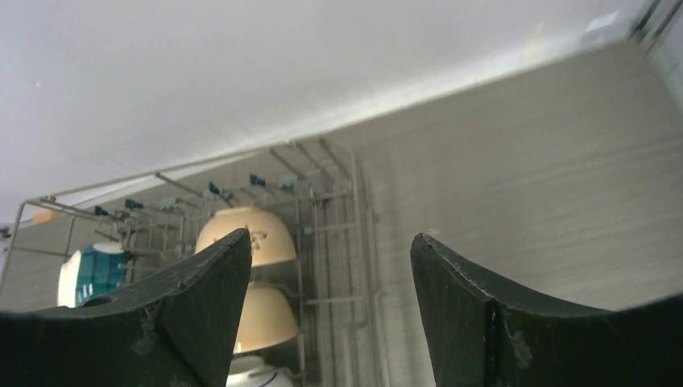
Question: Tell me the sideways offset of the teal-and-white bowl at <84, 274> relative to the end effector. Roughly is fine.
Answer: The arm's lateral step to align the jaws with the teal-and-white bowl at <84, 274> is 0.31 m to the left.

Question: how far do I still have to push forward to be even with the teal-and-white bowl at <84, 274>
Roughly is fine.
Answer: The fingertips would draw level with the teal-and-white bowl at <84, 274> after a forward move of 0.12 m.

